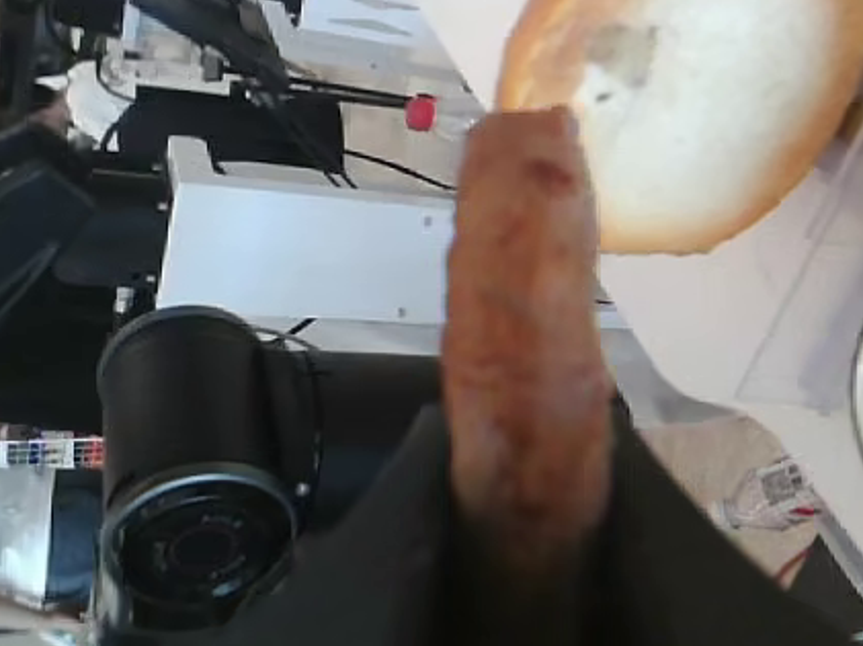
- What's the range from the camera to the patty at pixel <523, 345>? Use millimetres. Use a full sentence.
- The camera sees the patty at pixel <523, 345> at a depth of 90 millimetres.
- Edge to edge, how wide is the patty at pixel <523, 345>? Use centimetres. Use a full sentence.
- To fit around the patty at pixel <523, 345>, the fingers should spread 1.4 centimetres.
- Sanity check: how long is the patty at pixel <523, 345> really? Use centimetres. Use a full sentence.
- The length of the patty at pixel <523, 345> is about 4.7 centimetres.
